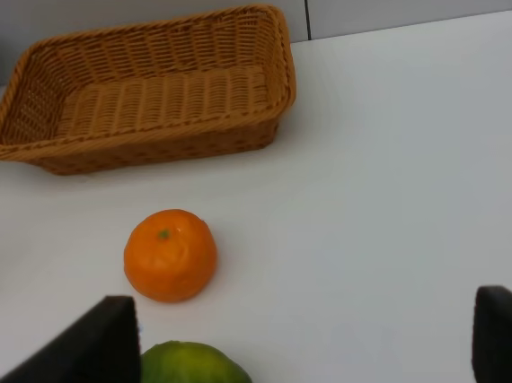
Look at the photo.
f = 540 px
**I need to know whether the green citrus at (x=194, y=368) is less than 40 cm from the hand's fingertips. Return a boolean.**
true

**I need to know whether the orange at (x=170, y=256) is less than 60 cm from the hand's fingertips. Return a boolean.**
true

